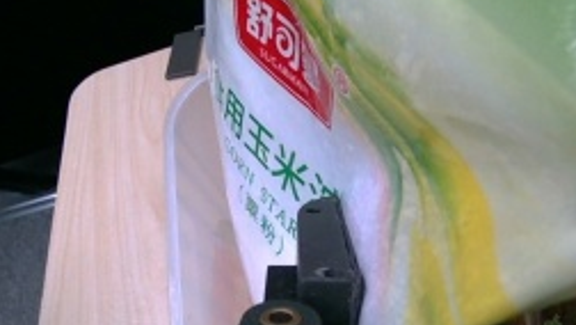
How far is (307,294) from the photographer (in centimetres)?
7.7

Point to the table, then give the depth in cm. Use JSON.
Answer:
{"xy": [108, 259], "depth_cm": 25.8}

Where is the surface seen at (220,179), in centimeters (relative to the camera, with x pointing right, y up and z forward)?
(-2.5, -0.7, 18.5)

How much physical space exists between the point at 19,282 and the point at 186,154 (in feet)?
3.676

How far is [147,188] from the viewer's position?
0.282 metres

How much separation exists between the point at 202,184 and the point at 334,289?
4.08 inches

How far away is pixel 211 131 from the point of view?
18.4 cm

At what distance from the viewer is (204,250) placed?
157 millimetres

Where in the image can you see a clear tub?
(190,227)

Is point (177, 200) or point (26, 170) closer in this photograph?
point (177, 200)

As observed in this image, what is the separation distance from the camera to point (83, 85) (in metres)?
0.356

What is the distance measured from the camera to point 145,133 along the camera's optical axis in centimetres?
31.0

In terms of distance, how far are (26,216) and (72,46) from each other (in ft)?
1.809

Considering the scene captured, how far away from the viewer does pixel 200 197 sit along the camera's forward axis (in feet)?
0.546

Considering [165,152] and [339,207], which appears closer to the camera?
[339,207]

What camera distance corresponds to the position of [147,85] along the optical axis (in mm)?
339

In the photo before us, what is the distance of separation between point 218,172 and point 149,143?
5.26 inches

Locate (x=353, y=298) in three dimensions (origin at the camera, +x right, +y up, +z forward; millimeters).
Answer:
(10, -22, 77)

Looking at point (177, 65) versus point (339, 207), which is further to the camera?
point (177, 65)
